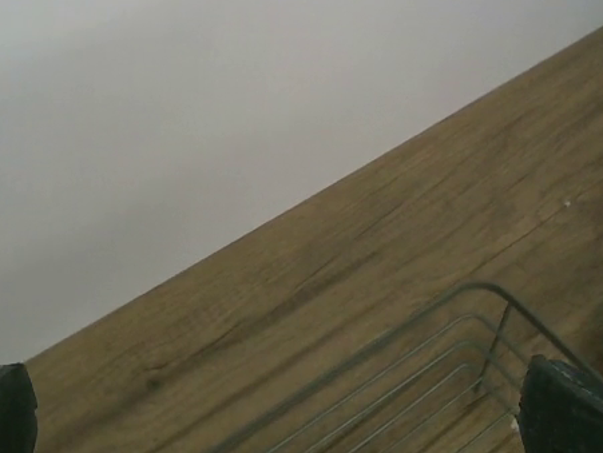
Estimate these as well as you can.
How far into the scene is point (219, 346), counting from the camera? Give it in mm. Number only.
482
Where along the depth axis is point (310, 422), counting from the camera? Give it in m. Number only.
0.430
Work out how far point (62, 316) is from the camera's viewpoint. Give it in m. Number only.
0.486
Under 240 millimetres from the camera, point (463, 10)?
No
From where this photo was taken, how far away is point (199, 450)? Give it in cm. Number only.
43.0
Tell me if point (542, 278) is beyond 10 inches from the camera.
Yes
